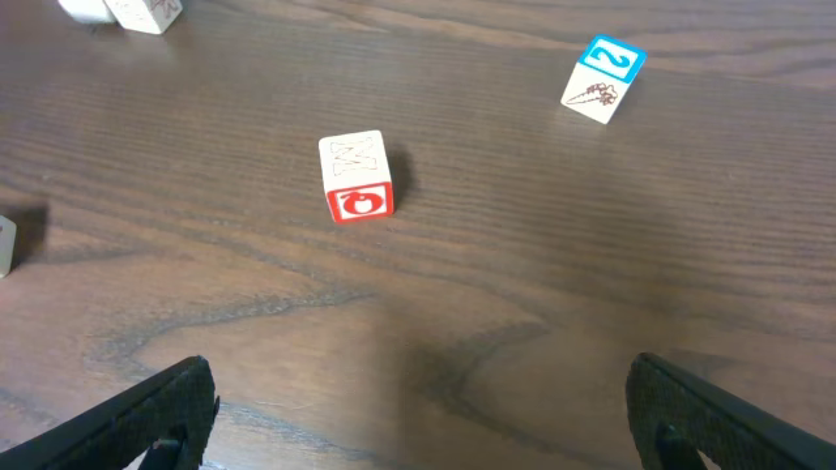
- What is the lateral distance, with direction, from the gripper tips to the block near (610,63) in cm? Round it.
- right: 10 cm
- tcp to the block near (610,63) along the approach axis, how far
Use cm. Round it.
- 17 cm
